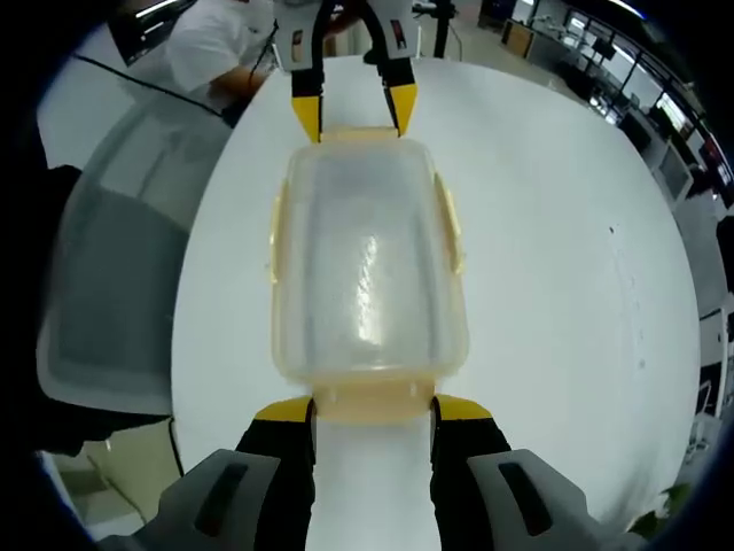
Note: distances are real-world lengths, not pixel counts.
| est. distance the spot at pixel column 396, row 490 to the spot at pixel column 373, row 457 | 1.7 inches. |
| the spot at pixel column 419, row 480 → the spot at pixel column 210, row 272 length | 11.4 inches. |
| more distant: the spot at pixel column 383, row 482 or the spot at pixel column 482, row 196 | The spot at pixel column 482, row 196. |
